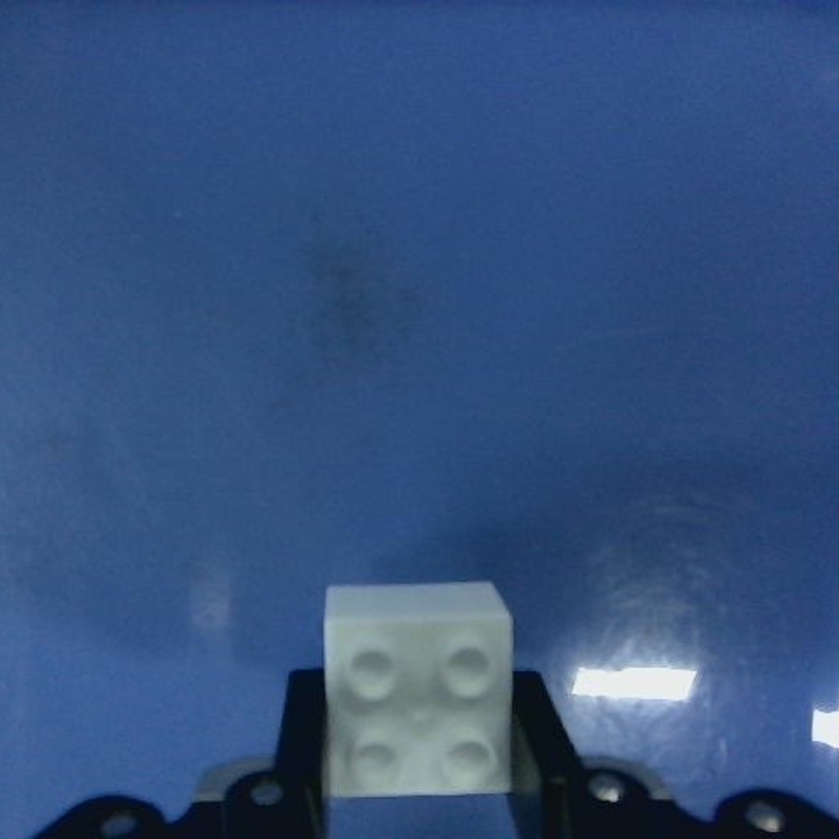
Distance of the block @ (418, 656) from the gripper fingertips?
The block @ (418, 656) sits 2.4 centimeters from the gripper's fingertips.
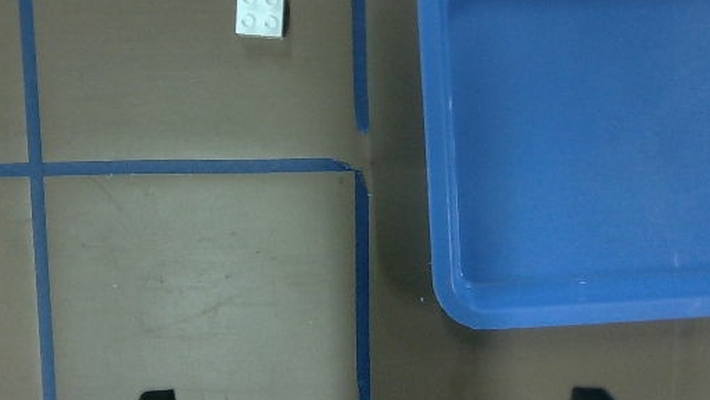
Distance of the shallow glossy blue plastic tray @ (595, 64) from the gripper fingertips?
The shallow glossy blue plastic tray @ (595, 64) sits 38.2 centimeters from the gripper's fingertips.
